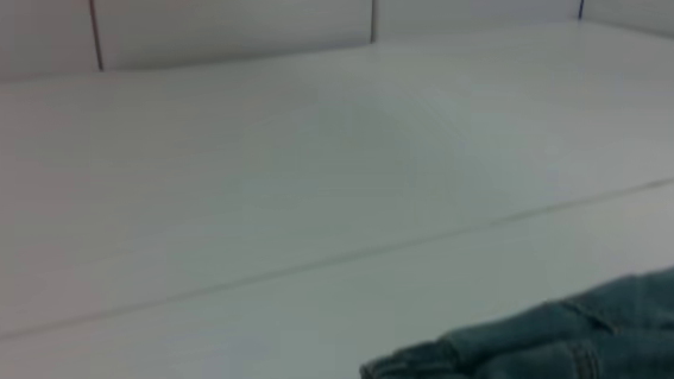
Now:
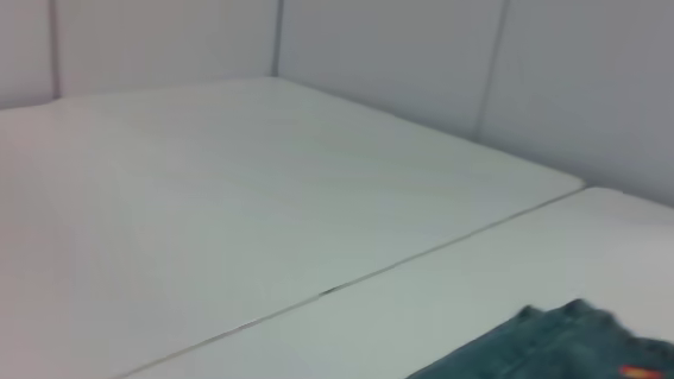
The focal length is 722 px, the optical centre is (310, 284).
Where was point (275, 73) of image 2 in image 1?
[580, 16]
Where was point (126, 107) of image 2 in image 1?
[435, 48]
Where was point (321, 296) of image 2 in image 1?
[645, 187]
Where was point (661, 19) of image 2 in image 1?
out of view
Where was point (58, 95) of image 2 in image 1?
[375, 39]
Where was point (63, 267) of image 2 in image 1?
[394, 157]
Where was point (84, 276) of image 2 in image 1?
[413, 163]
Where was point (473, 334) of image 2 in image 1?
out of view
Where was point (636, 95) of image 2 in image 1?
out of view
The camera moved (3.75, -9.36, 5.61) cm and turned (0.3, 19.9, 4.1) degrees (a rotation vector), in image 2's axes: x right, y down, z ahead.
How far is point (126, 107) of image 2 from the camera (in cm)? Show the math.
Match in image 1: (435, 48)
Lens distortion: small
With the camera's turn undone = (435, 48) rotated by (-0.3, -19.9, -4.1) degrees = (165, 52)
Shift in y = 52 - 107 = -55 px
Pixels from centre = 52 - 284 = -232 px
Depth = (focal length * move down - pixels from centre * move ahead) / shift = (722 * (-9.36) - (-232) * 5.61) / (-55) = (-6757.92 - (-1301.52)) / (-55) = -5456.4 / (-55) = 99.2 cm
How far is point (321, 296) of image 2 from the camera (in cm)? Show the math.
Match in image 1: (645, 187)
Lens distortion: small
With the camera's turn undone = (645, 187) rotated by (-0.3, -19.9, -4.1) degrees = (366, 186)
Shift in y = 186 - 296 = -110 px
Pixels from centre = 186 - 284 = -98 px
Depth = (focal length * move down - pixels from centre * move ahead) / shift = (722 * (-9.36) - (-98) * 5.61) / (-110) = (-6757.92 - (-549.78)) / (-110) = -6208.14 / (-110) = 56.4 cm
